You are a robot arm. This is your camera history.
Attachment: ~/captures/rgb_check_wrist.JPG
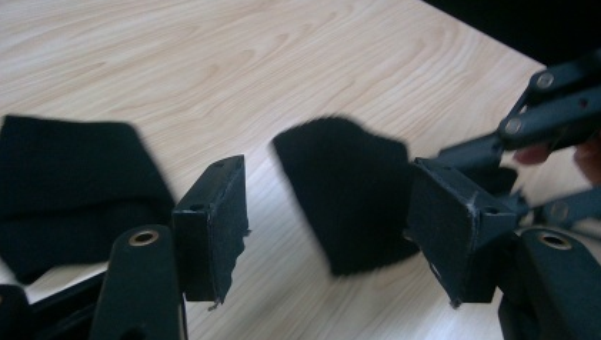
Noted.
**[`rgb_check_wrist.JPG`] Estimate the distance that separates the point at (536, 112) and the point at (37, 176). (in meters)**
0.247m

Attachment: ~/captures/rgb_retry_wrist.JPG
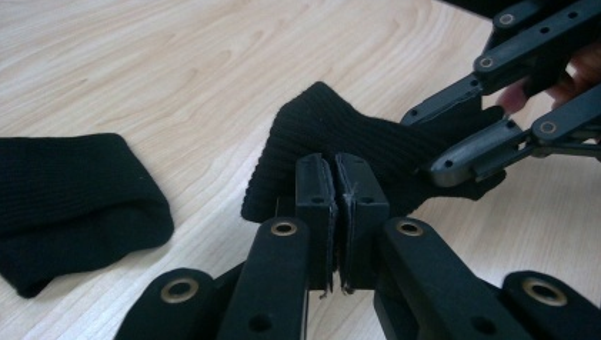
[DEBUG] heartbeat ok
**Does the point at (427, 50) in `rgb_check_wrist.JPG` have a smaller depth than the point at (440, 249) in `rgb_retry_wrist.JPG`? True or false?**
false

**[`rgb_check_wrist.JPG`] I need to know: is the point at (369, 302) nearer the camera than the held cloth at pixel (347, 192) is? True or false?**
false

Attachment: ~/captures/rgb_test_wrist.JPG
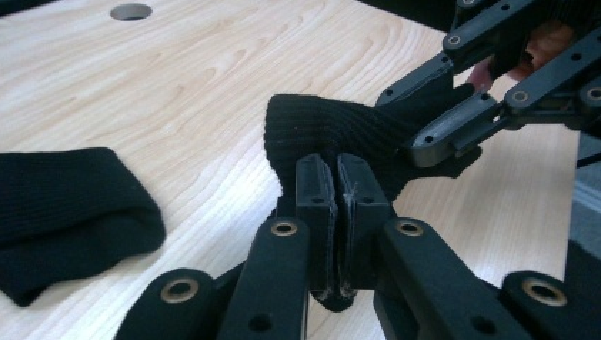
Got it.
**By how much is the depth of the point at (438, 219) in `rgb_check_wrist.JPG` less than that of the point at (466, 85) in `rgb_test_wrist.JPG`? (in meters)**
0.052m

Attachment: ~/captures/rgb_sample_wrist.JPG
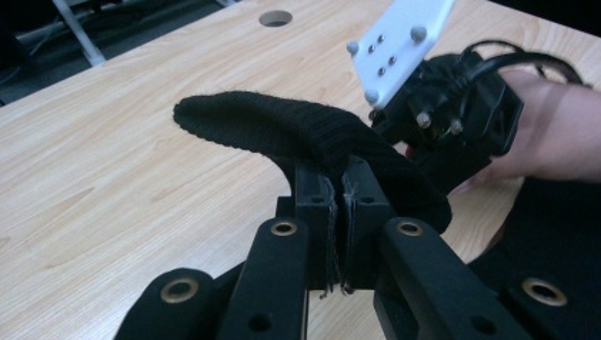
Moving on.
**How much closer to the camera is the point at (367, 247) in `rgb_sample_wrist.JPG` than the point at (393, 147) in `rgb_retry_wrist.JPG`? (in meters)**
0.049m

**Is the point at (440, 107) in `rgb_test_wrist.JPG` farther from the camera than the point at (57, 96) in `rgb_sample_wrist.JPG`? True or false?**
false

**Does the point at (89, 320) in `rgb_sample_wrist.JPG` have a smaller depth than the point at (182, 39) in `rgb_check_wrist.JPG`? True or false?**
true

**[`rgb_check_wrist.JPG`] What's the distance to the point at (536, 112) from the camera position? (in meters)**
0.123m

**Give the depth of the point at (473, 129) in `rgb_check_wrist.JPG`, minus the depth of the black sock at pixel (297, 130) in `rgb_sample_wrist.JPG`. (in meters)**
0.189m

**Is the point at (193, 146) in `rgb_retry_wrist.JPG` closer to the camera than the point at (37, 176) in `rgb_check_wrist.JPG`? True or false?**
false

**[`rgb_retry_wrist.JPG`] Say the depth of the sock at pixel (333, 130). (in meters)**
0.117m

